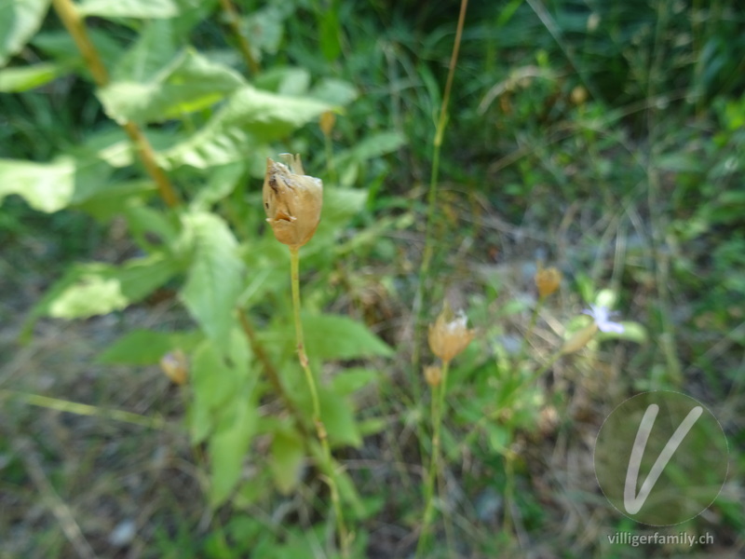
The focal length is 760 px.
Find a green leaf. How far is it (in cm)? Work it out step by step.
Pixel: (244, 127)
Endpoints: (166, 160), (322, 102)
Apparent size = √((322 − 166)² + (160 − 102)²) = 166 px
Real size ≈ 4.1 cm
Distance = focal length × real size / apparent size = 760 × 4.1 / 166 = 18.8 cm
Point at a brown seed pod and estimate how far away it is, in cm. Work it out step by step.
Pixel: (291, 201)
Endpoints: (284, 154), (299, 246)
Apparent size = √((299 − 284)² + (246 − 154)²) = 93 px
Real size ≈ 1.5 cm
Distance = focal length × real size / apparent size = 760 × 1.5 / 93 = 12.3 cm
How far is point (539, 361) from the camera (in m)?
0.256
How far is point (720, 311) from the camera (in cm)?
26.5
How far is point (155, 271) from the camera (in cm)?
20.8
